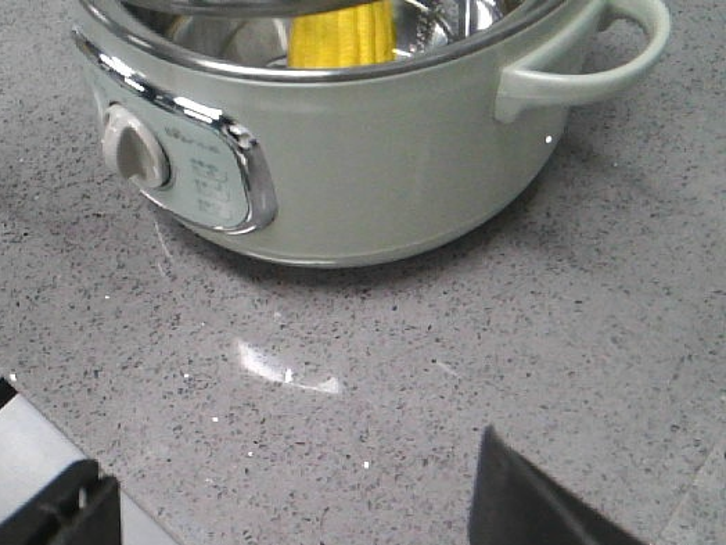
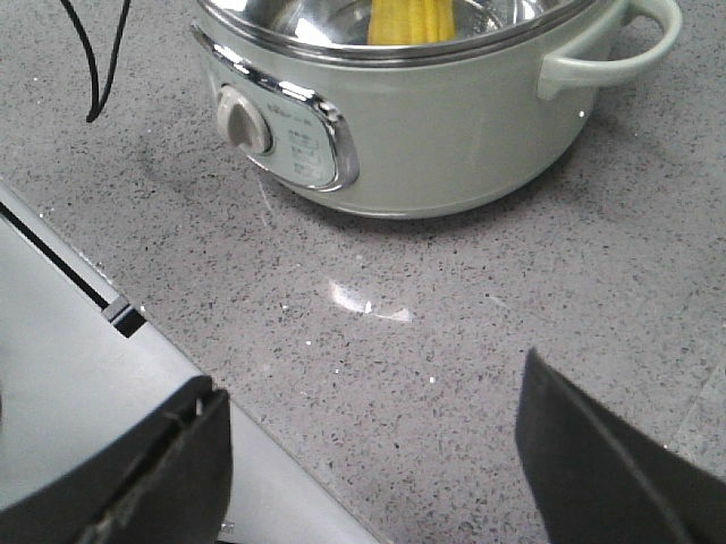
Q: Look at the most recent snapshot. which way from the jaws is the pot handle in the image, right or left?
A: right
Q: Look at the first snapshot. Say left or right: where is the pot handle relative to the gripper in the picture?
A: right
